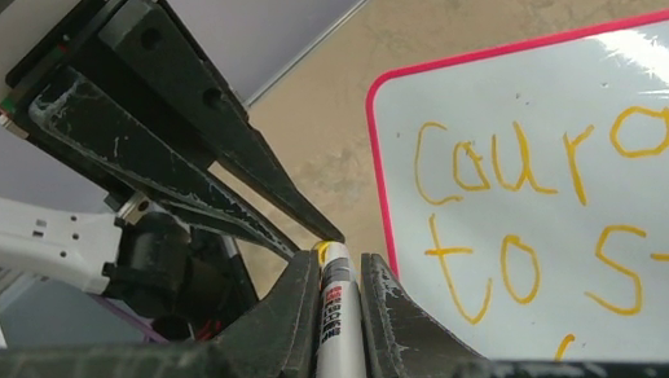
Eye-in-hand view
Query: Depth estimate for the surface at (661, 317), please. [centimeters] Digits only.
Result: 32.1
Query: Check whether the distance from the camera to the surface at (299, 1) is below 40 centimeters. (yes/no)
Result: No.
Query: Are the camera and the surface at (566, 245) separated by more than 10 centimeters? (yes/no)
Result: Yes.
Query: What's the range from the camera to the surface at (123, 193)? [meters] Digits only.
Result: 0.252
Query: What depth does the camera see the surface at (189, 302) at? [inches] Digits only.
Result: 22.7
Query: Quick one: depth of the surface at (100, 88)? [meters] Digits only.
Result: 0.199
